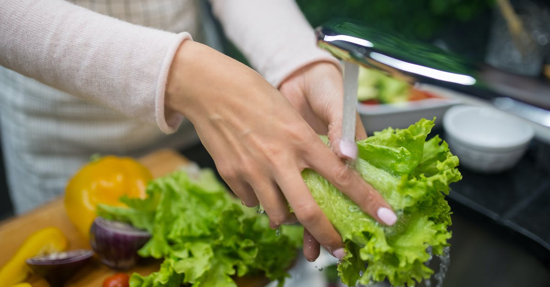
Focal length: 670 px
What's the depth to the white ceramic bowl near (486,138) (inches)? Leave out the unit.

36.9

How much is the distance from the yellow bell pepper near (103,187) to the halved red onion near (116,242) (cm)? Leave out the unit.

8.9

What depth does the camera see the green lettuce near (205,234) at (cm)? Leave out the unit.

69.4

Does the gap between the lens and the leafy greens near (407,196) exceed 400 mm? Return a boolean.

true

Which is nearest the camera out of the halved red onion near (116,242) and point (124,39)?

point (124,39)

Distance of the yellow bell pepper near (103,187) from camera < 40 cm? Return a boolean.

false

